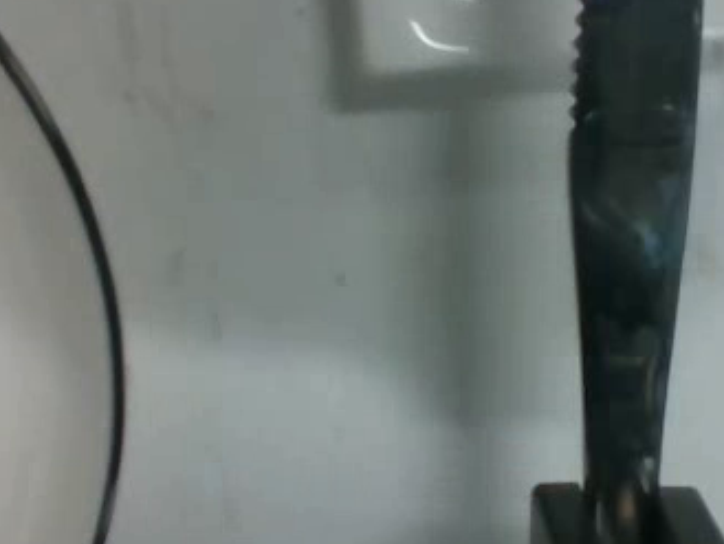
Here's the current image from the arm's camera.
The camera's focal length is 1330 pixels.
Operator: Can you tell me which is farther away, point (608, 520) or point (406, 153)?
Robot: Point (406, 153)
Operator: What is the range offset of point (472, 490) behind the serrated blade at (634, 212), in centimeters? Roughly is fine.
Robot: 8 centimetres
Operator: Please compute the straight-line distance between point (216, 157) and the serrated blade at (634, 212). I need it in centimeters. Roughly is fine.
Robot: 9 centimetres
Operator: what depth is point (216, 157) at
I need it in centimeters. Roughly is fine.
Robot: 24 centimetres
